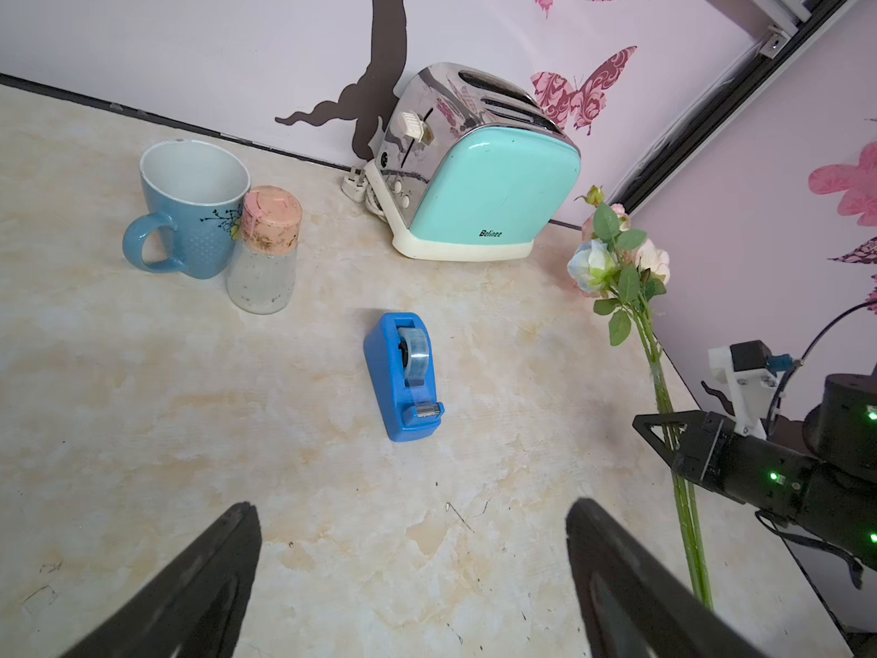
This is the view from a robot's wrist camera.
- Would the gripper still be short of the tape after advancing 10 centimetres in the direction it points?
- Yes.
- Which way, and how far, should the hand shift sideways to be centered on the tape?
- 0.5 centimetres to the right.
